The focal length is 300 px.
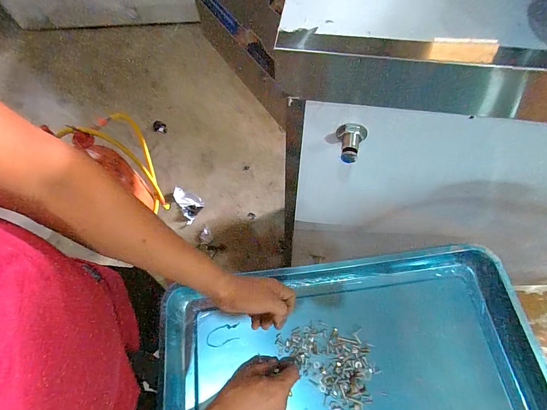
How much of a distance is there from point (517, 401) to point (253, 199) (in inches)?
47.31

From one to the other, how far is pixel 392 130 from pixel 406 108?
38mm

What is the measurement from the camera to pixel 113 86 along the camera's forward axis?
6.380 feet

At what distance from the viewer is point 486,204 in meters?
0.45

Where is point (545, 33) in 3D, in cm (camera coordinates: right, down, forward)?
(23.1, -14.6, 25.7)

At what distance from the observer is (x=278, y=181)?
1570 millimetres

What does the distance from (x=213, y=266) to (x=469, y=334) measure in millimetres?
464

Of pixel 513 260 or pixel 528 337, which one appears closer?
pixel 528 337

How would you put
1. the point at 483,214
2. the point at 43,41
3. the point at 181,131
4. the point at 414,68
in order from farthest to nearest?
1. the point at 43,41
2. the point at 181,131
3. the point at 483,214
4. the point at 414,68

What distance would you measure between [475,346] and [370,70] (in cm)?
51.4

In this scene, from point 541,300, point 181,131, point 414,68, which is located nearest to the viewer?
point 414,68

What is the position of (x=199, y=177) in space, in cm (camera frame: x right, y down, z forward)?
(-40.3, -14.8, 163.5)

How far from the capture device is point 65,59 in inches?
79.66

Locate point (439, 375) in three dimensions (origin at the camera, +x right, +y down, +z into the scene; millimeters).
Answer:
(282, 290, 514)

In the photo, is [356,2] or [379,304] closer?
[356,2]

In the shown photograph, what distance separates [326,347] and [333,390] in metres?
0.06

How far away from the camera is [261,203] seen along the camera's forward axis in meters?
1.51

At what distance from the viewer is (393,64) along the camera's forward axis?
0.887 ft

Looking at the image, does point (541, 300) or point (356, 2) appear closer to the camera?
point (356, 2)

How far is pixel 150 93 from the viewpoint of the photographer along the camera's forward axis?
1907 mm

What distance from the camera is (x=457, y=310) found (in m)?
0.55

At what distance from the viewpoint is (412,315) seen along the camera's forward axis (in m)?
0.55

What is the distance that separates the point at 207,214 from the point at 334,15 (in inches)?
49.84
